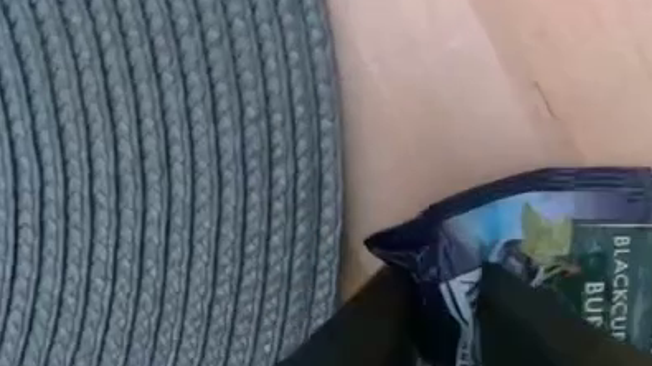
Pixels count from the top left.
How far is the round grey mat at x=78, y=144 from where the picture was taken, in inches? approximately 4.8 inches
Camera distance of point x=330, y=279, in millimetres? approximately 118 millimetres
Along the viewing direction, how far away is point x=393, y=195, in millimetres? approximately 117 millimetres
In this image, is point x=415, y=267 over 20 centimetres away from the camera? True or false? false
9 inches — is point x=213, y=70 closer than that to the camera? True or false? true
